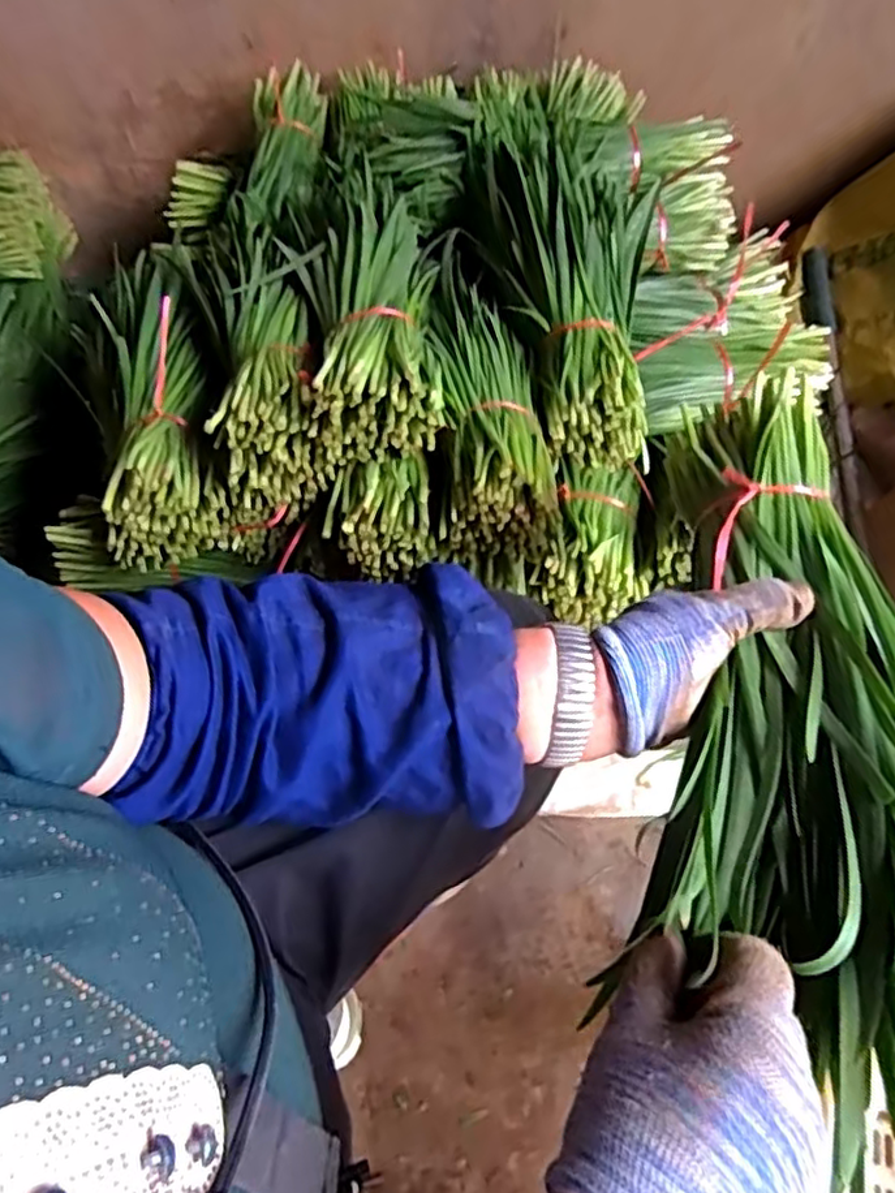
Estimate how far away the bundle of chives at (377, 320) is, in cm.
70.4
